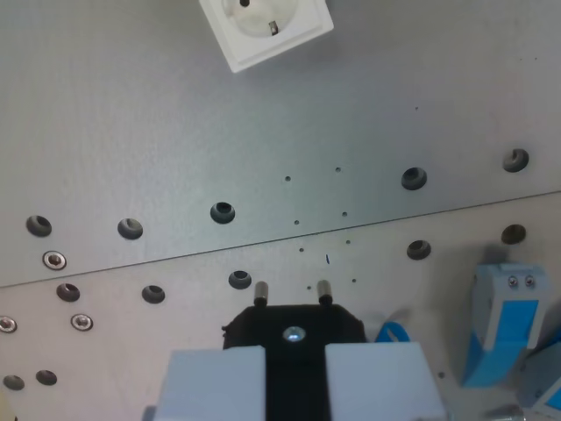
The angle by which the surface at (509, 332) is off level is 3°.
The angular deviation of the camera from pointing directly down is 27°.
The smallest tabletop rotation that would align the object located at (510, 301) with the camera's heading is 2°.
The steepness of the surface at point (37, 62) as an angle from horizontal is 0°.
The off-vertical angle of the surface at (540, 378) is 10°.
